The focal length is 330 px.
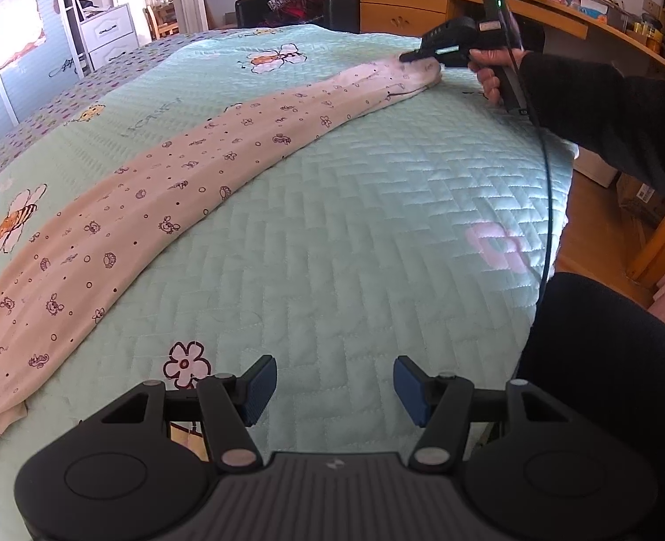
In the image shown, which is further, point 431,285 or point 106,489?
point 431,285

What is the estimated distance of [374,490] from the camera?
0.048 metres

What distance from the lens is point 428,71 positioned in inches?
16.03

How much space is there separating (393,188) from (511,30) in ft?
0.940

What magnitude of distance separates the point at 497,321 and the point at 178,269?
215 millimetres

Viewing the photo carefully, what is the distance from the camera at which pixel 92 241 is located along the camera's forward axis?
0.217 metres

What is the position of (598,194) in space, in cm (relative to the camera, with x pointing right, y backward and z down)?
(131.2, -118.8, -39.3)

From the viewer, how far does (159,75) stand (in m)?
0.599

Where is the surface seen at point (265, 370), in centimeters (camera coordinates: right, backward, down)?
(-2.6, -12.2, 3.9)

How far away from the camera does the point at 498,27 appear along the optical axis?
0.277 metres

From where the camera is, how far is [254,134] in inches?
12.30

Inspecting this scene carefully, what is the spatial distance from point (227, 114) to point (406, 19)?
3.862 feet

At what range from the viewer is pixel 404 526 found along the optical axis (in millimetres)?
39

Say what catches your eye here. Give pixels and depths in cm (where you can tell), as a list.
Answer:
- bed (362,213): 24.0 cm
- cluttered wooden shelf (573,15)

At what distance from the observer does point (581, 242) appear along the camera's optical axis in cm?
99.7

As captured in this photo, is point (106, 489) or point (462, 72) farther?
point (462, 72)

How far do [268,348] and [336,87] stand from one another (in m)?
0.355

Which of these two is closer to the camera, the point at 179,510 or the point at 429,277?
the point at 179,510
